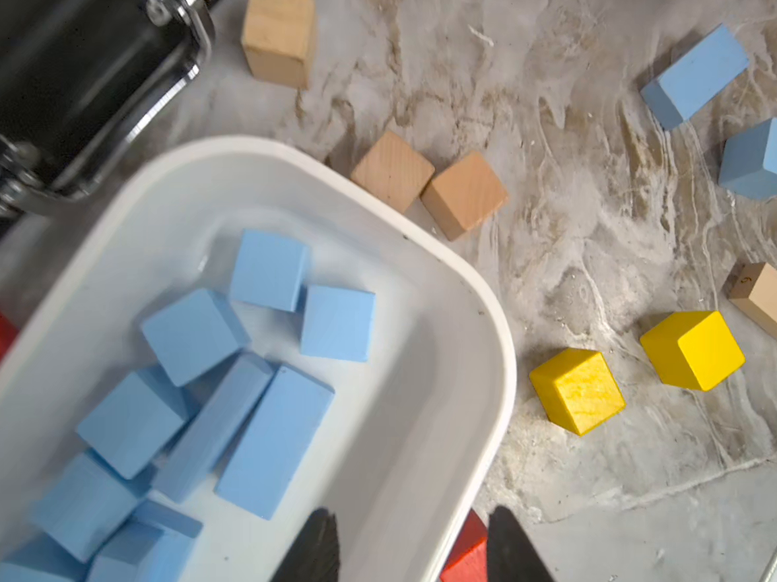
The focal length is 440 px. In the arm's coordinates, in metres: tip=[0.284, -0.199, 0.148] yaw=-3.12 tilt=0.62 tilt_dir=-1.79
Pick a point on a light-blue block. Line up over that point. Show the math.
Light-blue block: pixel (297, 398)
Going straight down, the gripper lands at: (372, 418)
Gap right in the image ≈ -0.036 m
Gap up in the image ≈ 0.012 m
Image right, in the arm's axes = (cos(yaw), sin(yaw)) = (cos(-3.12), sin(-3.12)) = (-1.000, -0.022)
Image up, in the arm's axes = (-sin(yaw), cos(yaw)) = (0.022, -1.000)
Move = gap right * image right + gap up * image up = -0.036 * (-1.000, -0.022) + 0.012 * (0.022, -1.000) = (0.036, -0.011) m
New position = tip + move = (0.284, -0.199) + (0.036, -0.011) = (0.320, -0.210) m
Length of the move = sqrt(0.036^2 + (-0.011)^2) = 0.038 m
Already lined up (within 0.02 m)? 0.038 >= 0.02, so no
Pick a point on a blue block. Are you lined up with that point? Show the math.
Blue block: pixel (195, 332)
Going straight down, the gripper lands at: (372, 418)
Gap right in the image ≈ -0.076 m
Gap up in the image ≈ 0.040 m
Image right, in the arm's axes = (cos(yaw), sin(yaw)) = (cos(-3.12), sin(-3.12)) = (-1.000, -0.022)
Image up, in the arm's axes = (-sin(yaw), cos(yaw)) = (0.022, -1.000)
Move = gap right * image right + gap up * image up = -0.076 * (-1.000, -0.022) + 0.040 * (0.022, -1.000) = (0.077, -0.038) m
New position = tip + move = (0.284, -0.199) + (0.077, -0.038) = (0.361, -0.237) m
Length of the move = sqrt(0.077^2 + (-0.038)^2) = 0.086 m
Lined up (within 0.02 m)? 0.086 >= 0.02, so no
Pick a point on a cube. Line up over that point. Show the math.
Cube: pixel (693, 349)
Going straight down, the gripper lands at: (372, 418)
Gap right in the image ≈ 0.162 m
Gap up in the image ≈ 0.032 m
Image right, in the arm's axes = (cos(yaw), sin(yaw)) = (cos(-3.12), sin(-3.12)) = (-1.000, -0.022)
Image up, in the arm's axes = (-sin(yaw), cos(yaw)) = (0.022, -1.000)
Move = gap right * image right + gap up * image up = 0.162 * (-1.000, -0.022) + 0.032 * (0.022, -1.000) = (-0.161, -0.036) m
New position = tip + move = (0.284, -0.199) + (-0.161, -0.036) = (0.123, -0.235) m
Length of the move = sqrt((-0.161)^2 + (-0.036)^2) = 0.165 m
Already lined up (within 0.02 m)? 0.165 >= 0.02, so no
